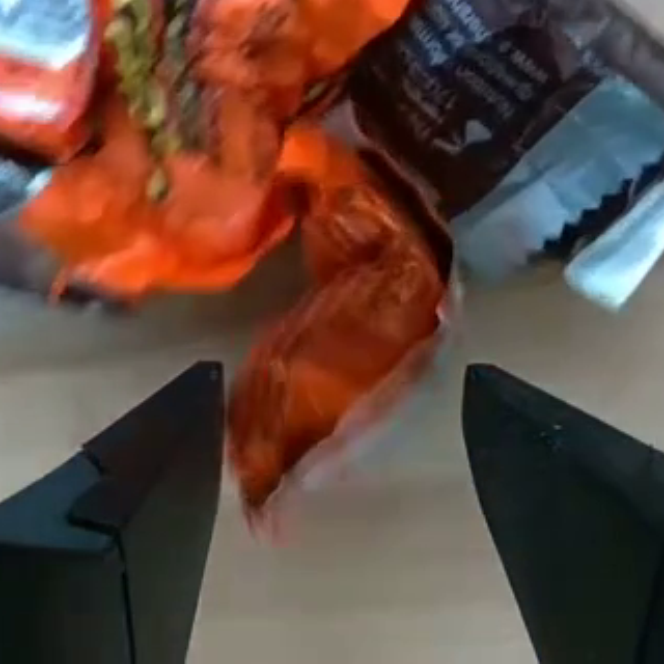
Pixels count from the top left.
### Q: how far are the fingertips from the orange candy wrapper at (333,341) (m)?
0.013

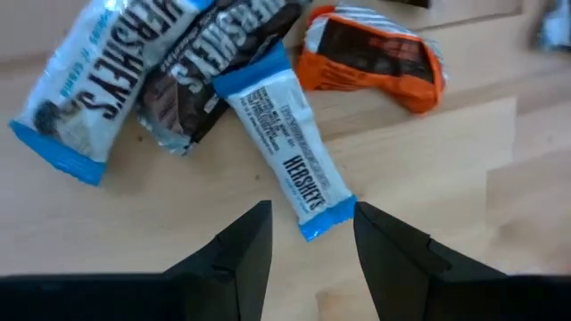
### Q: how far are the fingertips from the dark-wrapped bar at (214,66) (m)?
0.068

